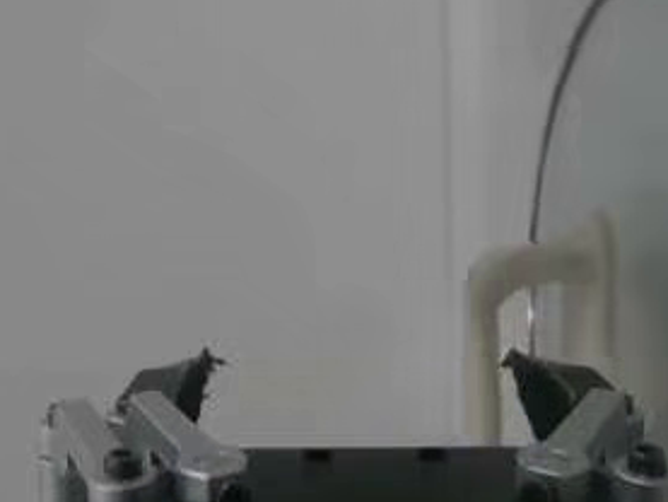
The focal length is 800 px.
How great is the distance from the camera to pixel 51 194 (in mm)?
570

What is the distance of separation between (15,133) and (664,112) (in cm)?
45.2

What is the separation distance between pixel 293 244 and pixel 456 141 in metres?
0.149

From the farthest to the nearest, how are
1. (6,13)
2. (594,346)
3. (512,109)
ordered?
(6,13)
(512,109)
(594,346)

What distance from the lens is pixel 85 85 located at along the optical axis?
56.3 cm

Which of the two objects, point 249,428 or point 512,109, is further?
point 249,428

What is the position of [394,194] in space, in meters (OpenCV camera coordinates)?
(0.046, -0.044, 0.614)

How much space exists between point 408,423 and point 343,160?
0.214 m

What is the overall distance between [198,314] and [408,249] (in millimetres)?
168

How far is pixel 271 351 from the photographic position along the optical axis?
2.011ft

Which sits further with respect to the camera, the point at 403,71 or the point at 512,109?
the point at 403,71

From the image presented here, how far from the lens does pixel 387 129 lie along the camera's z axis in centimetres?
60.7

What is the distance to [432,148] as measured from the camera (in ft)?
2.021

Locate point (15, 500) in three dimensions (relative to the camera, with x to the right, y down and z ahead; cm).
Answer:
(-23.8, 18.5, 60.0)

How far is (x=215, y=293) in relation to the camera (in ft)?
1.969

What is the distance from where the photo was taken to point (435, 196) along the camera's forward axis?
0.621 metres

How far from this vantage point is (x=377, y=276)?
2.037 ft

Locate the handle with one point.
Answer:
[488, 331]
